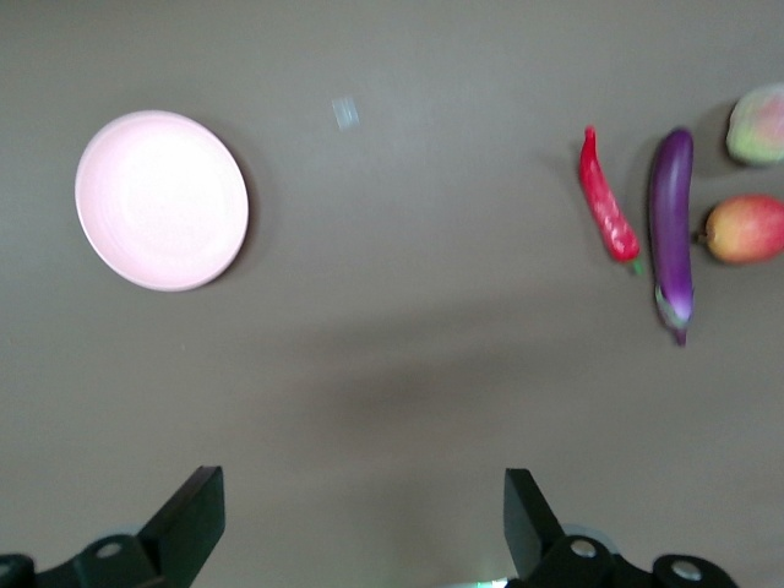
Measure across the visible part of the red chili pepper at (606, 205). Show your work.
Actual span ≈ 14.0 cm
Edge pixels: (583, 145), (628, 261)
Span in the image = √((628 − 583)² + (261 − 145)²) = 124 px
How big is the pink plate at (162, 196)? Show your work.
Actual span ≈ 20.2 cm
Edge pixels: (120, 117), (202, 283)
Span in the image = √((202 − 120)² + (283 − 117)²) = 185 px
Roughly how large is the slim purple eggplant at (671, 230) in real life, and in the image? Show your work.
Actual span ≈ 22.7 cm
Edge pixels: (671, 132), (671, 331)
Span in the image = 331 − 132 = 199 px
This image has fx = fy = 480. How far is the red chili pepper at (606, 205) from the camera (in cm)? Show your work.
Distance = focal length × actual span ÷ span in the image = 480 × 14.0 ÷ 124 = 54.2 cm
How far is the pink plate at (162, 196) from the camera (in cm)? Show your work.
Distance = focal length × actual span ÷ span in the image = 480 × 20.2 ÷ 185 = 52.4 cm
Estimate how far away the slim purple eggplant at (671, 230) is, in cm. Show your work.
Distance = focal length × actual span ÷ span in the image = 480 × 22.7 ÷ 199 = 54.8 cm
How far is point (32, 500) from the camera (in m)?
0.649
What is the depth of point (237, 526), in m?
0.649
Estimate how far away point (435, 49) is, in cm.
52.0
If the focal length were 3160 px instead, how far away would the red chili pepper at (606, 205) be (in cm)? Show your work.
Distance = focal length × actual span ÷ span in the image = 3160 × 14.0 ÷ 124 = 356.8 cm
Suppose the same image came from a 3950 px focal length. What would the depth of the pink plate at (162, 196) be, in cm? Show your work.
Distance = focal length × actual span ÷ span in the image = 3950 × 20.2 ÷ 185 = 431.3 cm
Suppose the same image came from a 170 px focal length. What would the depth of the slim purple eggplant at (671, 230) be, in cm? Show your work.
Distance = focal length × actual span ÷ span in the image = 170 × 22.7 ÷ 199 = 19.4 cm
